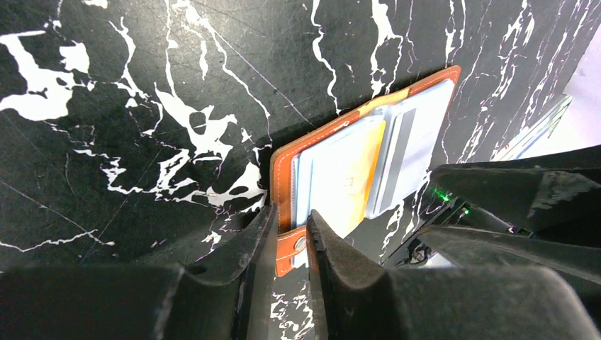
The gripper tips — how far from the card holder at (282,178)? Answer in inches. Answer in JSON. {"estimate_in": 0.6}
